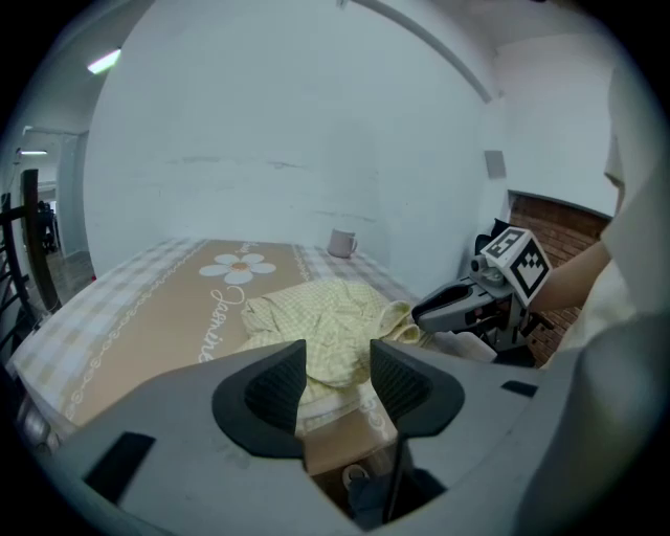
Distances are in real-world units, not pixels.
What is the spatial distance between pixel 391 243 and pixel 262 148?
26.53 inches

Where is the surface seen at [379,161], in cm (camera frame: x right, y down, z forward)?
(17.3, -43.4, 57.6)

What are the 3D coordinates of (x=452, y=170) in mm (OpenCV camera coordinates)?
(665, -556, 711)

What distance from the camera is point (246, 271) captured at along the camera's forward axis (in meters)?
0.33

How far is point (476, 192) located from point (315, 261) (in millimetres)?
1235

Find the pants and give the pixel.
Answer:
(313, 314)

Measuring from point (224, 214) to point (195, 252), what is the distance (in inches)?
7.21

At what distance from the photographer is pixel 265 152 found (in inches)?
17.33

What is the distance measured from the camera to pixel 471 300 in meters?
0.16

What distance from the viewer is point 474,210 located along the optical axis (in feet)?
2.98

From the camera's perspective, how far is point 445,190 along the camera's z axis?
74.5 cm

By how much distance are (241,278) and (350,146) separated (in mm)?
588

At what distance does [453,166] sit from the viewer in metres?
0.71

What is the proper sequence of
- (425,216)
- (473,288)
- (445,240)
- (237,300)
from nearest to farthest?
(473,288) → (237,300) → (425,216) → (445,240)

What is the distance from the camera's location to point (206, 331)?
0.16m

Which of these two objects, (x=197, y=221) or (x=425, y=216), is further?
(x=425, y=216)

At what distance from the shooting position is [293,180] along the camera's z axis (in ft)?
1.68

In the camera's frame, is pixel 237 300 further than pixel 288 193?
No
